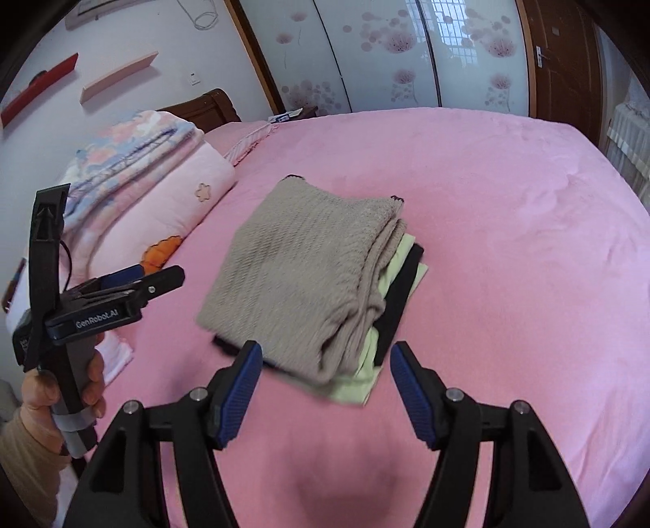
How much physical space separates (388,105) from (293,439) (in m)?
2.04

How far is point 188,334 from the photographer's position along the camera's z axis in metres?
0.44

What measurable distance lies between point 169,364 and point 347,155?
0.77 m

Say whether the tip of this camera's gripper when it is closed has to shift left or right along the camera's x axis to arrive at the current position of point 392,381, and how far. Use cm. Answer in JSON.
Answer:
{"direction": "right", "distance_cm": 8.3}

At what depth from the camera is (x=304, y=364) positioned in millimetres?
257

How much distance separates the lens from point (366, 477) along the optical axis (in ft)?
0.72

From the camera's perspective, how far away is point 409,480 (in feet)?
0.66

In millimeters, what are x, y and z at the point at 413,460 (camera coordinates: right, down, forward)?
(100, 207, 217)

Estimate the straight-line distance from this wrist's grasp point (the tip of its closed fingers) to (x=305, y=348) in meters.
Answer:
0.14

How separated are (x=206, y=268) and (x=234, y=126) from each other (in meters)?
1.12

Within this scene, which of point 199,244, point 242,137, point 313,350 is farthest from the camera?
point 242,137

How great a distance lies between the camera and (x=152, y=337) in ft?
1.53

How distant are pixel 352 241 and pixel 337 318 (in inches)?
4.33

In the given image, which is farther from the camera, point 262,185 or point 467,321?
point 262,185

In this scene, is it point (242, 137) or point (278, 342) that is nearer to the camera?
point (278, 342)

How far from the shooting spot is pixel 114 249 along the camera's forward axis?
1.578 feet

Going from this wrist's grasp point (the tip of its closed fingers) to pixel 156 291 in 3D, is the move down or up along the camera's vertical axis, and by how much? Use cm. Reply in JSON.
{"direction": "up", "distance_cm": 2.8}

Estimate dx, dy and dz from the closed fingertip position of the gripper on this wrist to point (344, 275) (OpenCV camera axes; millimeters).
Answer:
(21, -41, 158)

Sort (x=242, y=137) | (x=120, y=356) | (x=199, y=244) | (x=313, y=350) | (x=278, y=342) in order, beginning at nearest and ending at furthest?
(x=313, y=350)
(x=278, y=342)
(x=120, y=356)
(x=199, y=244)
(x=242, y=137)

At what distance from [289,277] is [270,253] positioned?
58 mm

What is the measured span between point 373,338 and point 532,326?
236 millimetres

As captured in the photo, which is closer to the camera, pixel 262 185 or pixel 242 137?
pixel 262 185

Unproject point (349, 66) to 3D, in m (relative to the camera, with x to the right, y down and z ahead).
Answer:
(0.175, -1.594, 1.341)

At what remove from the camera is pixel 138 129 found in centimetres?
51.1

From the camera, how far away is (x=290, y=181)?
1.526 feet

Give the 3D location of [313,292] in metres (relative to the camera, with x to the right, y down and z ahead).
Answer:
(-0.016, 0.016, 0.310)

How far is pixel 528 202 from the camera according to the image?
396 millimetres
